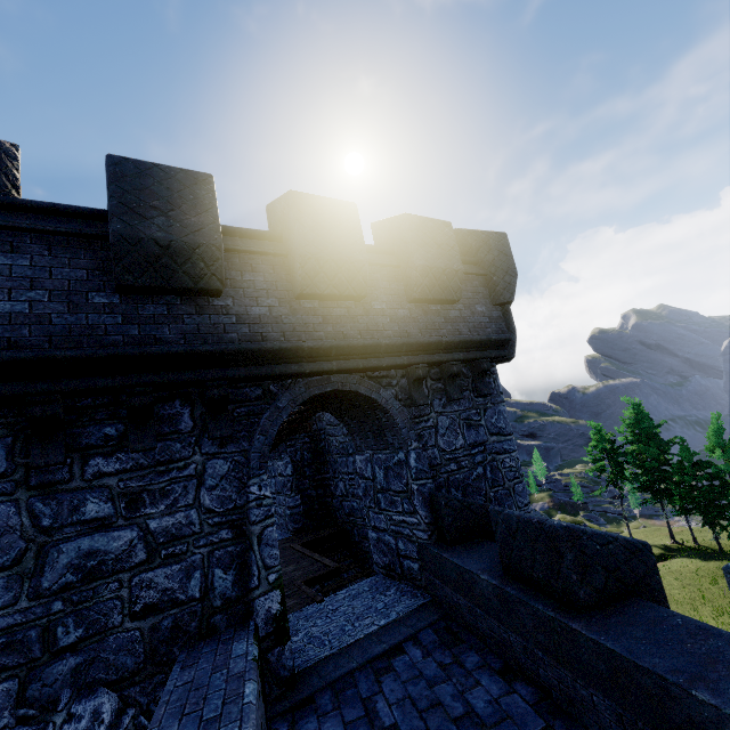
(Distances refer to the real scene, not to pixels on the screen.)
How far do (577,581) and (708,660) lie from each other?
1.09 metres

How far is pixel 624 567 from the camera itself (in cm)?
412

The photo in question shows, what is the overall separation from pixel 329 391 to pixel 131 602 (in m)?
4.07

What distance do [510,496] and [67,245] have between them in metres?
9.41

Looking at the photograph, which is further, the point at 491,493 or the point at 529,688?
the point at 491,493

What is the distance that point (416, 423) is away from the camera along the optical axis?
7641mm

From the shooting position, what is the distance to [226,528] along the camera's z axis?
5391 millimetres

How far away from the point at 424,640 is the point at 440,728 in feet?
5.47

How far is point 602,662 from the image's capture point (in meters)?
3.41

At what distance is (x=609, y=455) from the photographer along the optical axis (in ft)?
129

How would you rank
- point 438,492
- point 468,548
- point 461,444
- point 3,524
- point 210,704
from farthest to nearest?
point 461,444, point 438,492, point 468,548, point 3,524, point 210,704

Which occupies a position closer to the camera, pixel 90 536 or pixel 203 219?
pixel 90 536

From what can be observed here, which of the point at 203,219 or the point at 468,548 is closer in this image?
the point at 203,219

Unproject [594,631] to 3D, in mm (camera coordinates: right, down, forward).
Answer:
(2246, 2602, 3566)

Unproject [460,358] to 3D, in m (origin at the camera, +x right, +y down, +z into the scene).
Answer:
(2.13, -0.14, 8.17)

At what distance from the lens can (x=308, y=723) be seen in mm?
4465

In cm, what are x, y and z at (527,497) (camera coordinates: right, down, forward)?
(395, 323, 888)

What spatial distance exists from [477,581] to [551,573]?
1.40 m

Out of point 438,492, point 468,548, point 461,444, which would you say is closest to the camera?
point 468,548

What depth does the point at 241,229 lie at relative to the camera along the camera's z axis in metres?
6.16

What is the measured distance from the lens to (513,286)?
9.02m

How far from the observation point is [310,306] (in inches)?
255

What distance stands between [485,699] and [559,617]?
4.92ft
